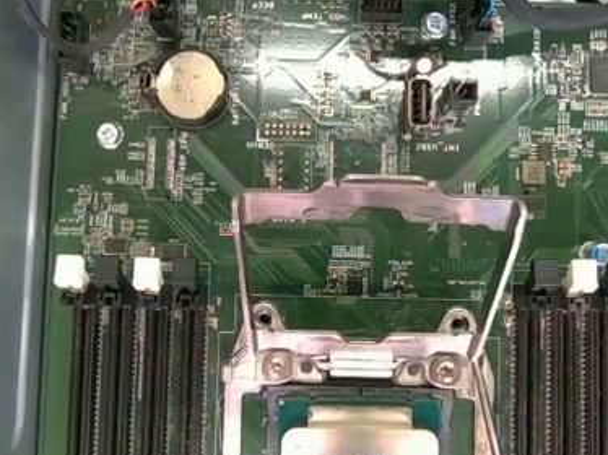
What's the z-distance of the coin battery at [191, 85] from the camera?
7.3 in
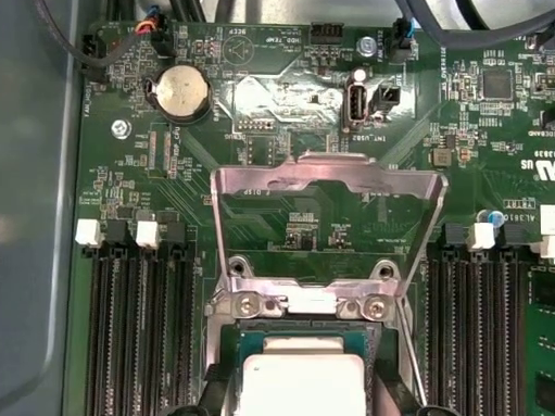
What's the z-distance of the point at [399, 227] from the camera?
6.4 in
